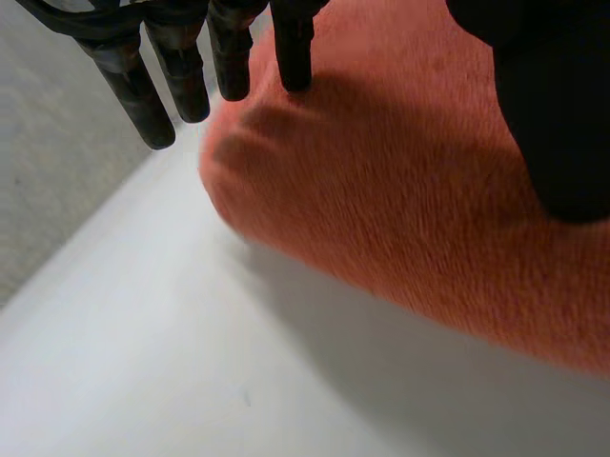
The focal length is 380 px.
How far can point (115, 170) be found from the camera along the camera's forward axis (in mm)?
571

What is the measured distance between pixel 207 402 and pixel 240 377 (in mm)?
19

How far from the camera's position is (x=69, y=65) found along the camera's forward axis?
508 millimetres

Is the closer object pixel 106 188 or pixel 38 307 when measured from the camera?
pixel 38 307

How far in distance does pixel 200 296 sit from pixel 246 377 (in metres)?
0.07

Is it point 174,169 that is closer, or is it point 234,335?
point 234,335

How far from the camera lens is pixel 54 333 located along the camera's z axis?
32.7cm

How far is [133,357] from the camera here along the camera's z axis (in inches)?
8.79

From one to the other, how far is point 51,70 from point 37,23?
0.06 metres

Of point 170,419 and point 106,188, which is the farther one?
point 106,188

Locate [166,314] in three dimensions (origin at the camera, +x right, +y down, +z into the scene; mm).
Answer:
(-87, 52, 233)

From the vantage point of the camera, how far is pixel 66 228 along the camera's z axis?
1.814ft

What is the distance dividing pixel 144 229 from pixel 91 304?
8.1 cm

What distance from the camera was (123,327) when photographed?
255 millimetres

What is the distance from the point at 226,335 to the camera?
7.42 inches

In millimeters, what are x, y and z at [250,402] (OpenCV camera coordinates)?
(-23, 71, 156)

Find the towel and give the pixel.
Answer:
(410, 190)

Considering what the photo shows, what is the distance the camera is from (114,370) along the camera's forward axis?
0.741 ft
